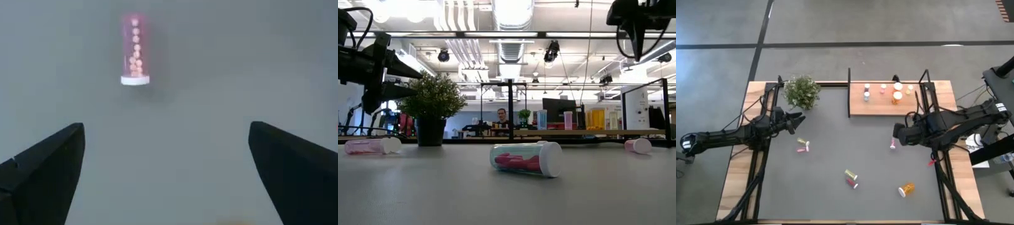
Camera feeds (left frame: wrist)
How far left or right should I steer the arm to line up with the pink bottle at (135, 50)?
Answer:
2.3 centimetres left, more or less.
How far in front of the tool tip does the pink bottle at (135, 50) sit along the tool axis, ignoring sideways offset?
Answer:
The pink bottle at (135, 50): 15.2 centimetres.
